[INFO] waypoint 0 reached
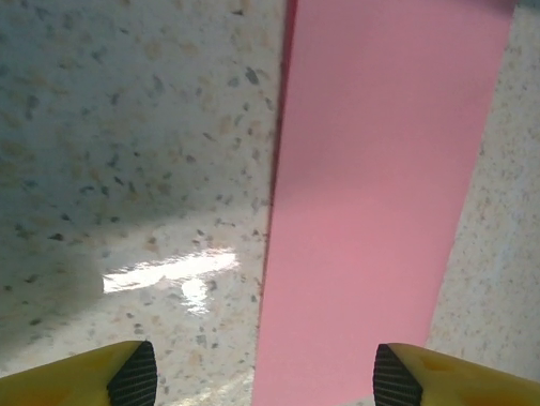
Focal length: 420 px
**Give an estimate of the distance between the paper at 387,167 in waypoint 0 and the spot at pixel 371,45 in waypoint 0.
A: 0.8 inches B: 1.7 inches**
B

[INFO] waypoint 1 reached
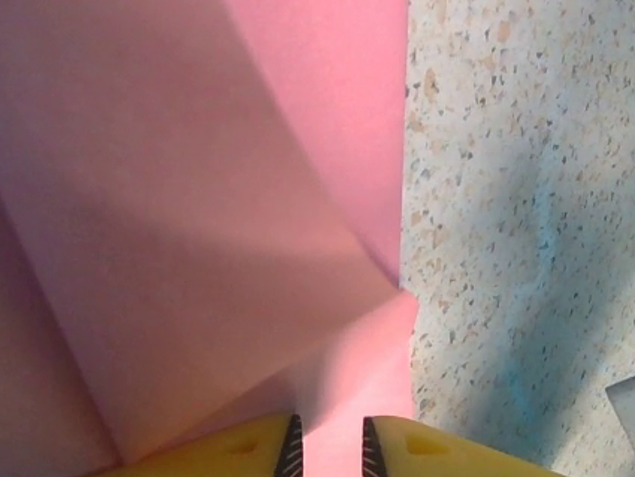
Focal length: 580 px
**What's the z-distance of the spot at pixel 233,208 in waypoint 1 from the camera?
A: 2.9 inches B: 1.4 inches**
A

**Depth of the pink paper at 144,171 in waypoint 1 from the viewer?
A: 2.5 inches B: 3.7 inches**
A

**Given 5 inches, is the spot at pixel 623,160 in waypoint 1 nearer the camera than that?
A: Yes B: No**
B

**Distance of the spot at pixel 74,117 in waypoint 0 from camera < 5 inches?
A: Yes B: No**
A

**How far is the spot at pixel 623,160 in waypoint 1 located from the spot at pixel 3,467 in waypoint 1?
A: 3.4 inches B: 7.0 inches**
B

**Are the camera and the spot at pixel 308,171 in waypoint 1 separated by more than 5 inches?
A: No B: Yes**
A

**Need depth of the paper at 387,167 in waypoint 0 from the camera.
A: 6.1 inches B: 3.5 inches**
A

